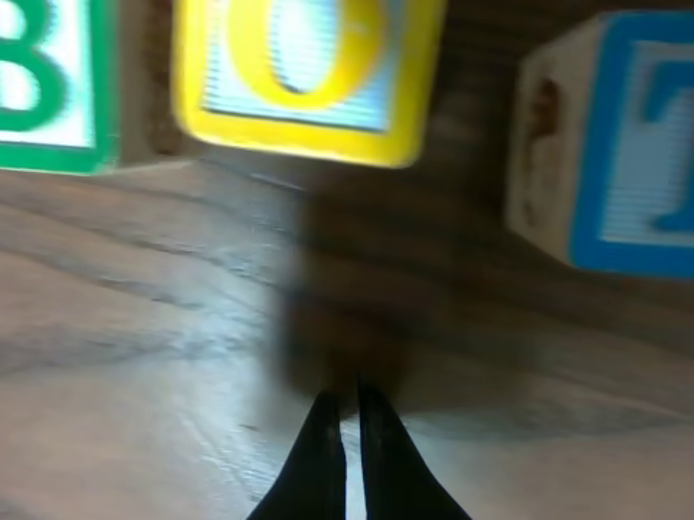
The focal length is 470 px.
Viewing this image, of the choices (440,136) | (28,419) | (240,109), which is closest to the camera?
(240,109)

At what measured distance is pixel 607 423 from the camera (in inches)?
3.75

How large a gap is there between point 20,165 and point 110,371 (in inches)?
2.19

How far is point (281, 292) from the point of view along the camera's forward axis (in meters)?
0.094

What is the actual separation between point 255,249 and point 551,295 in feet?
0.190

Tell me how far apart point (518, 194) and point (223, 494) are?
0.298ft

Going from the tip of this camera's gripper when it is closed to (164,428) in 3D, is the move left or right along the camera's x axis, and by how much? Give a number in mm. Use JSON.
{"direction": "left", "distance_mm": 39}

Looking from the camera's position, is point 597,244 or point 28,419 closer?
point 597,244

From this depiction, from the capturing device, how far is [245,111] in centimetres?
5.7

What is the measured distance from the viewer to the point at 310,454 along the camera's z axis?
0.069 m

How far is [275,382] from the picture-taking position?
9.9 centimetres

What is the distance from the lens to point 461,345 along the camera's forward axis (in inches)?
3.70

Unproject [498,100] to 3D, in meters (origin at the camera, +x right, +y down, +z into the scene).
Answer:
(0.027, -0.028, 0.083)

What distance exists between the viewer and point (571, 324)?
0.299ft

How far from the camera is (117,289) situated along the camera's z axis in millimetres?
97

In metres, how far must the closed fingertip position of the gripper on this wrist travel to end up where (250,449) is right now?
0.023

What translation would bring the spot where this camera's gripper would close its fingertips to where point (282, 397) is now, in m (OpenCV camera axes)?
(-0.012, -0.005, 0.005)

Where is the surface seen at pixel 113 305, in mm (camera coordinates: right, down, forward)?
(-49, 10, 98)

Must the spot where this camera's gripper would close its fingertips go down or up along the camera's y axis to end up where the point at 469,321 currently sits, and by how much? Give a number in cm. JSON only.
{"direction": "up", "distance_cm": 2.2}

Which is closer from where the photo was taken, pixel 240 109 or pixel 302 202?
pixel 240 109

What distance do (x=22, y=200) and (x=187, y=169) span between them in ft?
0.119

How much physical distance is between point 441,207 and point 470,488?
6.1 centimetres

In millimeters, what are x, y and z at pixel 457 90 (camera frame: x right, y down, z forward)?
(20, -30, 83)

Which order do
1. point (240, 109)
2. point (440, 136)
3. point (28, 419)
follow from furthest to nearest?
1. point (28, 419)
2. point (440, 136)
3. point (240, 109)

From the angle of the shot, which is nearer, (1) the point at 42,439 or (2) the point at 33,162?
(2) the point at 33,162

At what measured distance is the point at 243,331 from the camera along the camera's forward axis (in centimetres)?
9.7
